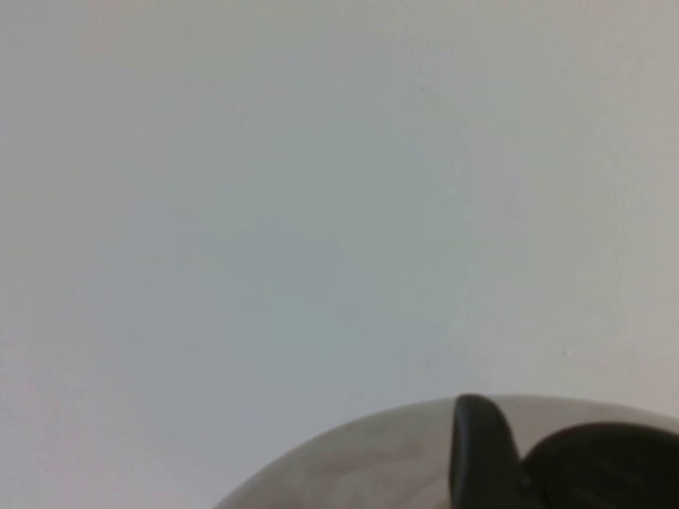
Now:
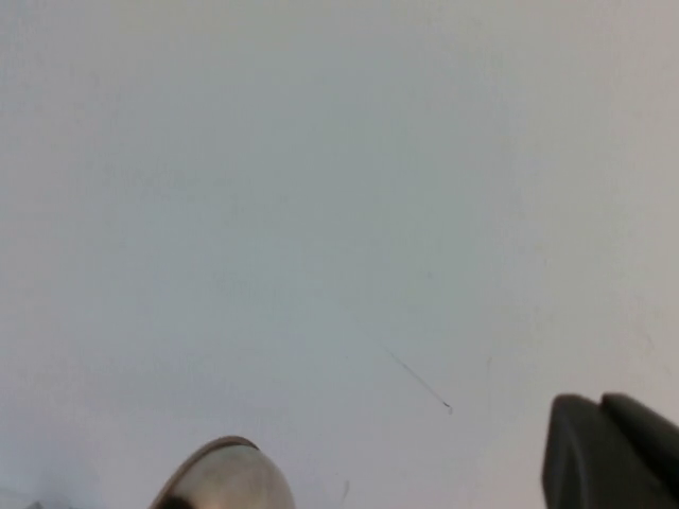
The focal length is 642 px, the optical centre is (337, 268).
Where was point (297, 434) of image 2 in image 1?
out of view
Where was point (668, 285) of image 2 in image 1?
out of view
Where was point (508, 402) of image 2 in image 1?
out of view
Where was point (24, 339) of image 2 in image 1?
out of view
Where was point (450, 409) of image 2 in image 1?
out of view
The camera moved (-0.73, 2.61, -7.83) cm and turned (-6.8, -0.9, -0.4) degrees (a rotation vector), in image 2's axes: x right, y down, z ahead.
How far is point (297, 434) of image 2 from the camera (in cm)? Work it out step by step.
Match in image 1: out of view, so can't triangulate
Depth by eye: about 62.9 cm
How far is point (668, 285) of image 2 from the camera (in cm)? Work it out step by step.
Match in image 1: out of view, so can't triangulate
Depth by eye: about 45.7 cm
